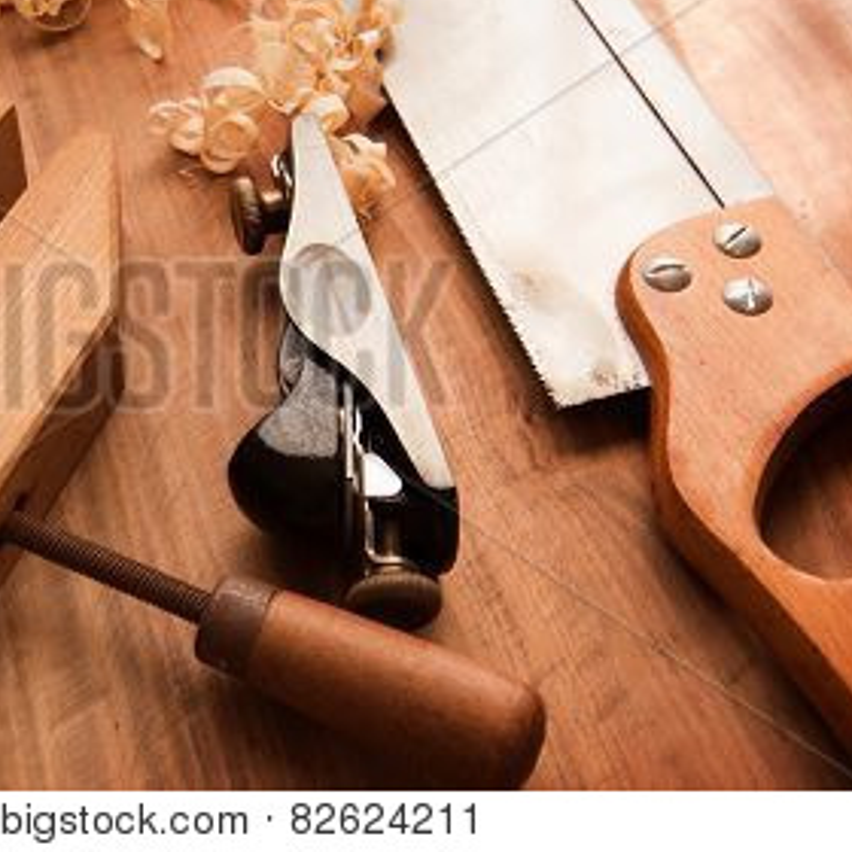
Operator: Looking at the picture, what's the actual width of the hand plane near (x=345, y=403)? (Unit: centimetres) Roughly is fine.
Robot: It measures about 5 centimetres.
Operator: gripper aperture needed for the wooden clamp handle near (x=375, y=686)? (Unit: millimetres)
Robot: Probably around 25 millimetres.
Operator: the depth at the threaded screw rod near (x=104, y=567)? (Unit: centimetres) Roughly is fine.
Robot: Roughly 49 centimetres from the viewpoint.
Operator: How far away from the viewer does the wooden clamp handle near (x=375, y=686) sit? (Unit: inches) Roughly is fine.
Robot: I'd say 18 inches.
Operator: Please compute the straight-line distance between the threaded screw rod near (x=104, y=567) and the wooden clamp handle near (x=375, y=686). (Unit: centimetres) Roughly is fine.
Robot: Around 7 centimetres.
